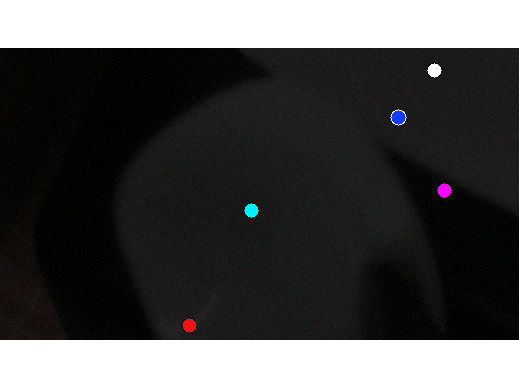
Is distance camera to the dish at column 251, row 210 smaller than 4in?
No.
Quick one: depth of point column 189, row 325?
6.2in.
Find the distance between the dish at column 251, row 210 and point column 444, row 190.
3.1in.
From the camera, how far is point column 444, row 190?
5.9in.
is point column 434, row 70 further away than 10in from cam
No.
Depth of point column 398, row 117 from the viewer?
5.7in.
